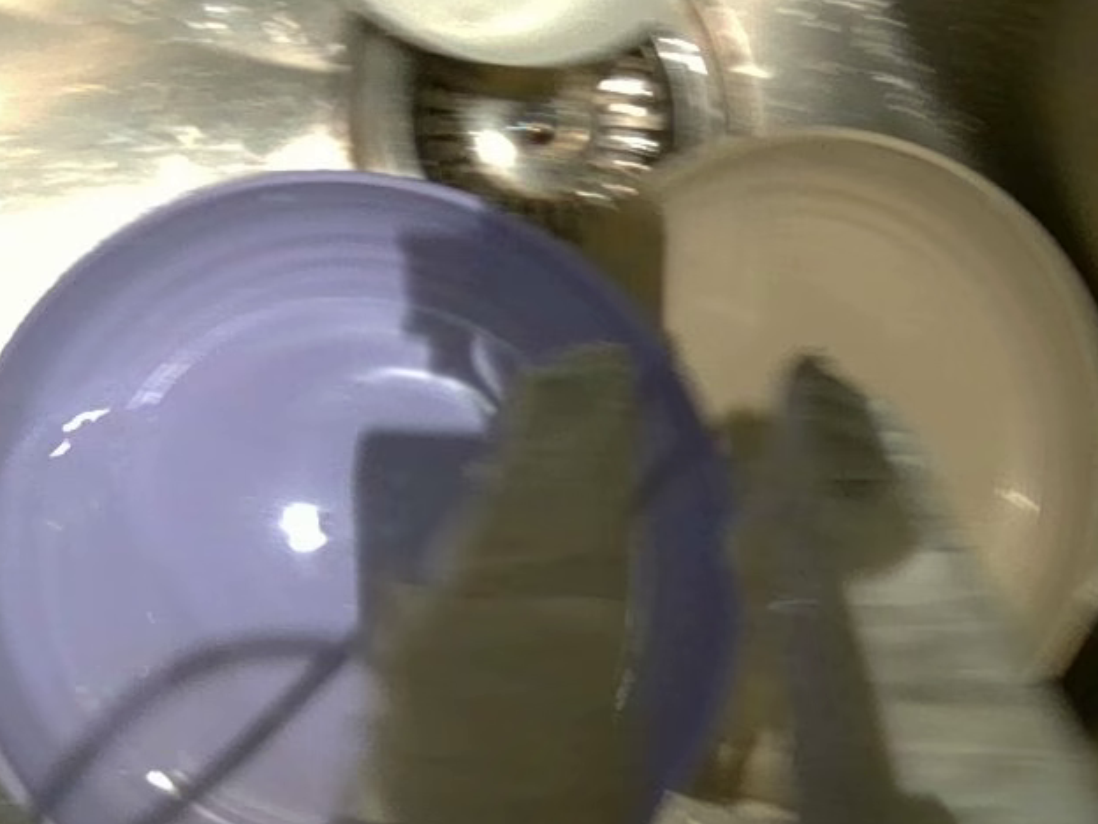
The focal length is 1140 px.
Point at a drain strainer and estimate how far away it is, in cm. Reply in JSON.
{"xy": [548, 139], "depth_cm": 31.0}
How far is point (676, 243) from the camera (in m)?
0.319
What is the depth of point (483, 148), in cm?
30.7
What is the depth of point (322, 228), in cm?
26.2
